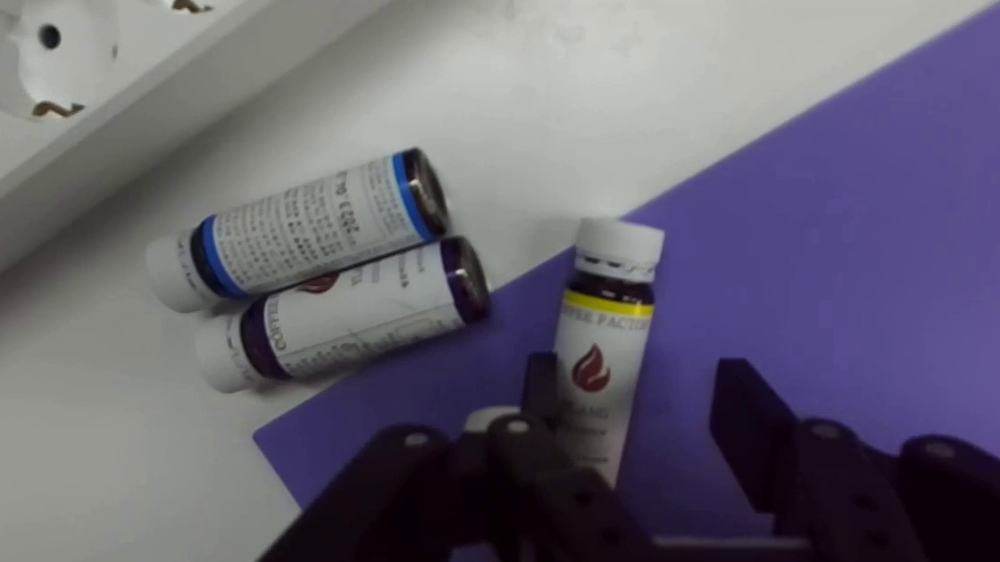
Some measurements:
**Question:** If the small bottle seen at column 365, row 212 were nudged slightly to the left from the camera's view, would the small bottle seen at column 365, row 212 and the white-capped bottle seen at column 608, row 300 end up further apart or closer together?
[1] closer together
[2] further apart
**Answer:** 2

**Question:** If this photo were flipped upside down, would the small bottle seen at column 365, row 212 appear above the white-capped bottle seen at column 608, row 300?
[1] yes
[2] no
**Answer:** 2

**Question:** Would pulling the small bottle seen at column 365, row 212 toward the white-capped bottle seen at column 608, row 300 mean dragging it to the left in the image?
[1] no
[2] yes
**Answer:** 1

